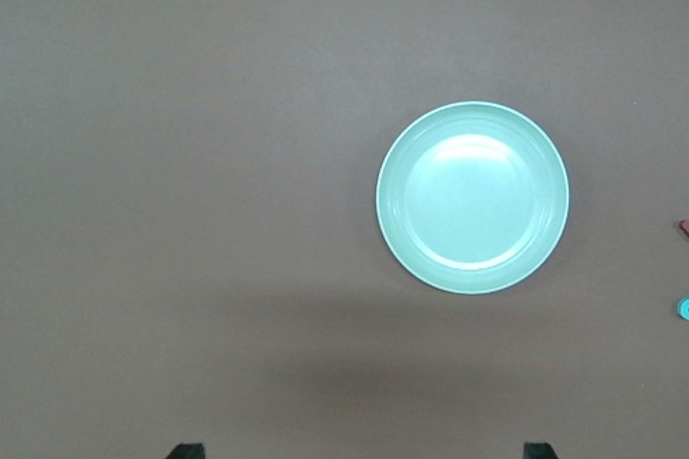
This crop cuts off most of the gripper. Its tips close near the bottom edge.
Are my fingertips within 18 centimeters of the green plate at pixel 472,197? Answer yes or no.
no
